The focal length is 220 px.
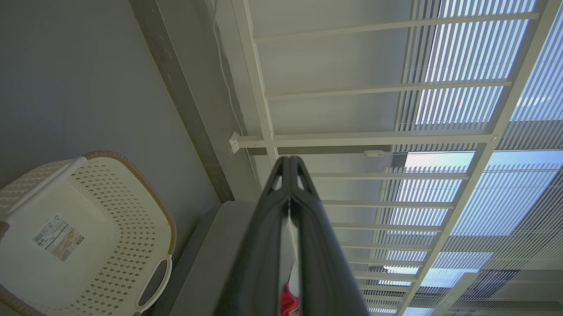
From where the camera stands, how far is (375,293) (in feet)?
6.147

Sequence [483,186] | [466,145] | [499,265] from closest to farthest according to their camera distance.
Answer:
[466,145] < [483,186] < [499,265]

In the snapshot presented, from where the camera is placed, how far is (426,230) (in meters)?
1.174

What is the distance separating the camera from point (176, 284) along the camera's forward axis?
56.1cm

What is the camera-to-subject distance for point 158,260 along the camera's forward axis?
0.442 metres

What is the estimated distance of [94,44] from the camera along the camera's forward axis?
17.32 inches

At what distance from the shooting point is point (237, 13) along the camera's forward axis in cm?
61.5

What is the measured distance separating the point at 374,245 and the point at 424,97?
996 mm

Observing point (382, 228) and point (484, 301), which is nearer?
point (382, 228)

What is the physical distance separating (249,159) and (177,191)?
45.8cm

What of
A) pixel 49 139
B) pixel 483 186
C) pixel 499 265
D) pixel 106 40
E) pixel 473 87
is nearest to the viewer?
pixel 49 139

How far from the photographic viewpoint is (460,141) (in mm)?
773

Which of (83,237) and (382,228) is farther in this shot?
(382,228)

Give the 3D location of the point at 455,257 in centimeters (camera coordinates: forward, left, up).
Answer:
(143.7, -119.9, -73.9)

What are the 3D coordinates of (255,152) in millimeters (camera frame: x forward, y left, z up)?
(1149, 140, -10)

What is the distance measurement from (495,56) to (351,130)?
573 millimetres

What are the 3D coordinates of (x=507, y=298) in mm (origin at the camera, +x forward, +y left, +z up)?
(1675, -1915, -1253)

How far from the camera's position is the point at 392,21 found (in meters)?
0.576

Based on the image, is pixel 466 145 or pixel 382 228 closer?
pixel 466 145

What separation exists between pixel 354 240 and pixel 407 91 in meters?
1.019

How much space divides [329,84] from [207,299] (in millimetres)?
881

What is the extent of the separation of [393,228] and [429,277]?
0.860 m

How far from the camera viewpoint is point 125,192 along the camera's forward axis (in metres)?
0.414
